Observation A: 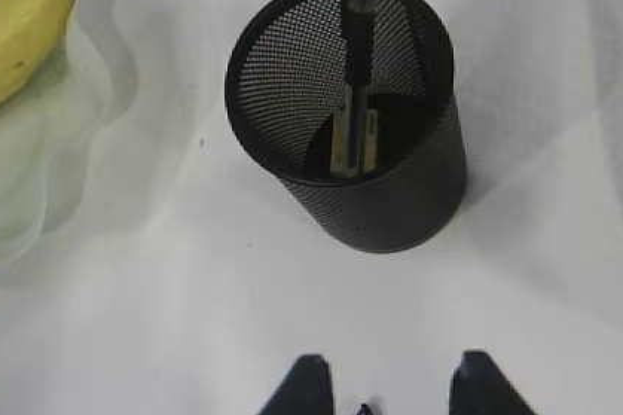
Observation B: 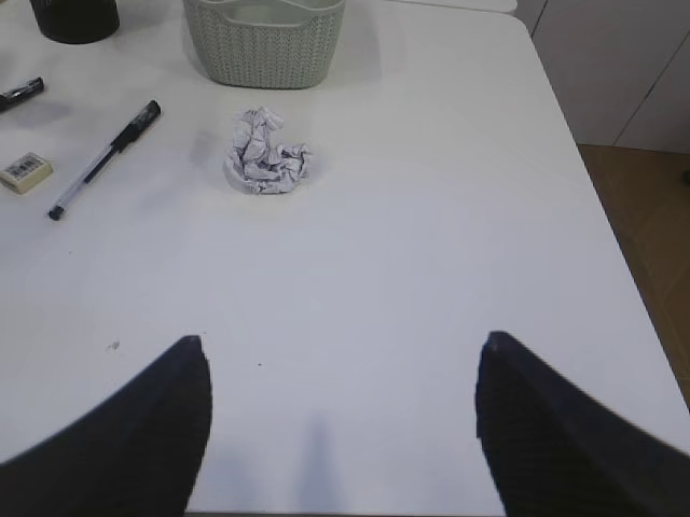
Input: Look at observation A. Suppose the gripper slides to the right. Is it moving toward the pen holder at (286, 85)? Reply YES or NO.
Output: NO
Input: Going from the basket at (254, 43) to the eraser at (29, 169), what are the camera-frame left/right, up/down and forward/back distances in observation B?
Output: left 6.5 inches, down 4.8 inches, back 2.4 inches
